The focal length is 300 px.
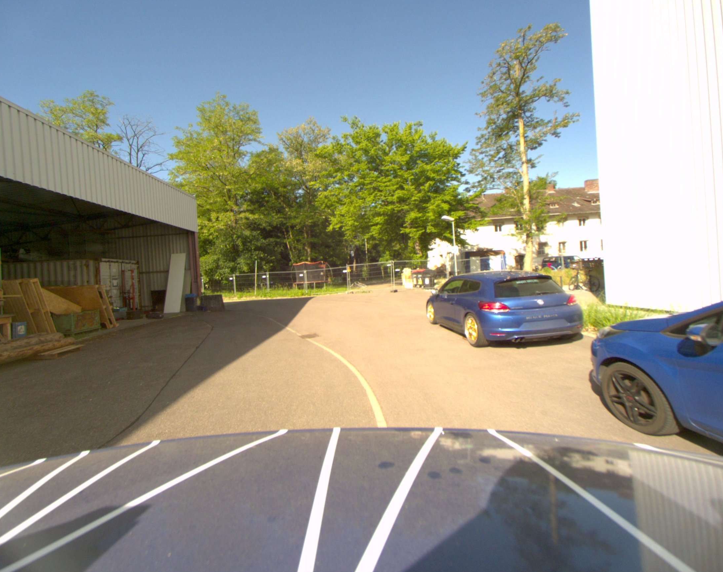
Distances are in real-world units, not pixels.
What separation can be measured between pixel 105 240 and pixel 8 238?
525 centimetres

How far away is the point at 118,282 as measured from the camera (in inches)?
496

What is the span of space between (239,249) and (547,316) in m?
23.9

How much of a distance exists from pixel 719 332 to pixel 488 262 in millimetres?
29992

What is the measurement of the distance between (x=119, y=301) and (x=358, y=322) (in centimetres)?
1110

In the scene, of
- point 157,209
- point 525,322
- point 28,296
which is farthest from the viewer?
point 157,209

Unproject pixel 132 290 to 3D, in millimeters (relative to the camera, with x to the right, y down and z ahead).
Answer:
(-10169, 215, 12632)

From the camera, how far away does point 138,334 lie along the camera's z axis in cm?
890

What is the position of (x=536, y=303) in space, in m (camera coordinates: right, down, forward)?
(2.80, 0.27, 5.11)

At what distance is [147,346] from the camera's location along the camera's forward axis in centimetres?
720

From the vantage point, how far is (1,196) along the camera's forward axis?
10010 mm

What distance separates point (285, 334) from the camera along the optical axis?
29.8ft

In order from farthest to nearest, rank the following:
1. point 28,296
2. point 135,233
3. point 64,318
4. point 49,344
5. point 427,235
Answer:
point 427,235
point 135,233
point 64,318
point 28,296
point 49,344

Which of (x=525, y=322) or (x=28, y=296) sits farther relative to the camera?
(x=28, y=296)

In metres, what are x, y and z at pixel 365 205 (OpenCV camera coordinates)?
(0.31, -6.41, 23.78)

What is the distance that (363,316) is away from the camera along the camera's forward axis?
34.8 ft

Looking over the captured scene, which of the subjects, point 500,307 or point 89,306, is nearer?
point 500,307

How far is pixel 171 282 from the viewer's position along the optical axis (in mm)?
13930

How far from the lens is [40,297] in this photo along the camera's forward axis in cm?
736

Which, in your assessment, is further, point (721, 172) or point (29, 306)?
point (29, 306)

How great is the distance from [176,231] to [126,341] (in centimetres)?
813

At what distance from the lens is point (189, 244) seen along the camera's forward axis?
14120mm

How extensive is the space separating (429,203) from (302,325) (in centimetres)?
1826
